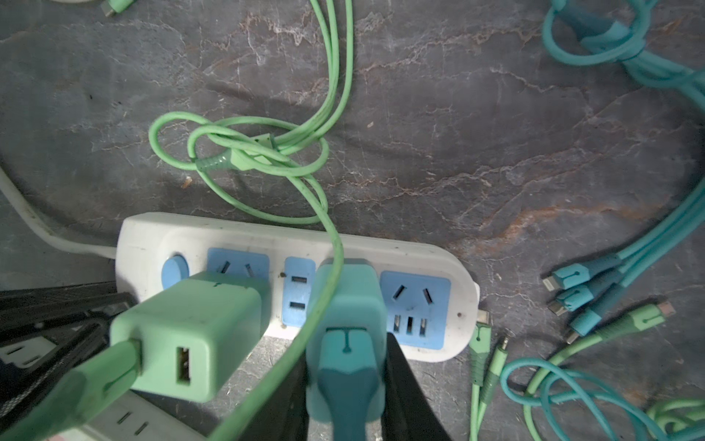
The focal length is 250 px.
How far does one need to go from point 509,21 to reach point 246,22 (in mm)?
148

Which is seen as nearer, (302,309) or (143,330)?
(143,330)

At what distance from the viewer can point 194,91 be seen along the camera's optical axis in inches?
6.00

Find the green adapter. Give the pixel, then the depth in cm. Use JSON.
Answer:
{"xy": [190, 332], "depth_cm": 8.0}

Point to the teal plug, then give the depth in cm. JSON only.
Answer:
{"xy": [345, 301], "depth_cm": 7.7}

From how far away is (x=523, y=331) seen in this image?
0.14 metres

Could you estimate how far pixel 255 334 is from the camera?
0.11 meters

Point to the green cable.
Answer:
(336, 236)

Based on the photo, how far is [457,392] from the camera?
0.15 meters

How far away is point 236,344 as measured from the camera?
9.2 cm

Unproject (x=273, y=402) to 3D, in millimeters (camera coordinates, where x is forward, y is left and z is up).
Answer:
(65, 19, -47)

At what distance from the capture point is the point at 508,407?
0.488 feet

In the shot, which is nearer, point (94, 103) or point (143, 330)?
point (143, 330)

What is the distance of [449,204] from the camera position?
0.14 meters

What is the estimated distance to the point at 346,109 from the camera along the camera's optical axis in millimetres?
144

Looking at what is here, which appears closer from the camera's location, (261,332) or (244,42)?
(261,332)

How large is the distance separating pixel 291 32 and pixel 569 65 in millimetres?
154

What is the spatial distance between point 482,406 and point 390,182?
13.5cm

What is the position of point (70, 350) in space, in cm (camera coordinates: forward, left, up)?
(11.7, 13.1, -6.2)

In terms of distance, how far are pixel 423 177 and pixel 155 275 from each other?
0.15 m
